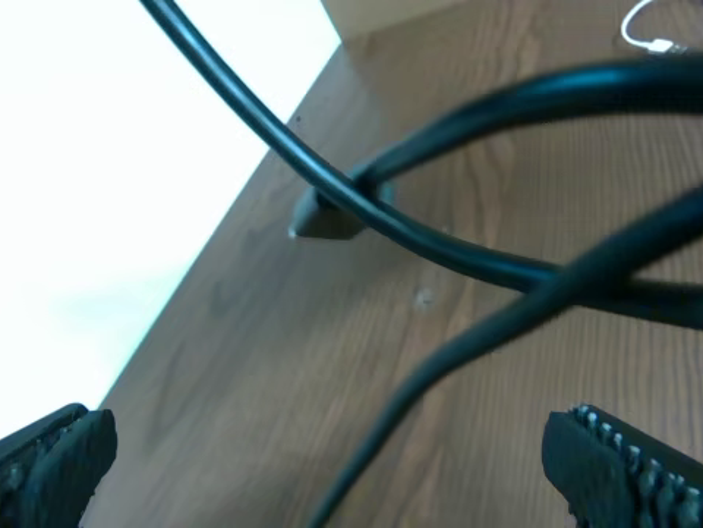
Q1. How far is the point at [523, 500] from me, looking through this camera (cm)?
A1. 24.7

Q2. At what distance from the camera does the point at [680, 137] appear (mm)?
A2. 359

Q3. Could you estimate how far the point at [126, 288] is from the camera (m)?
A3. 0.489

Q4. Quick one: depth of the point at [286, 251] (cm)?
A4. 48.8

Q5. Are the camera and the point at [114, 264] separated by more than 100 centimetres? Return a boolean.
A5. false

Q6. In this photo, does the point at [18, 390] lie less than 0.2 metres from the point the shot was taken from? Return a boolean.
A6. false

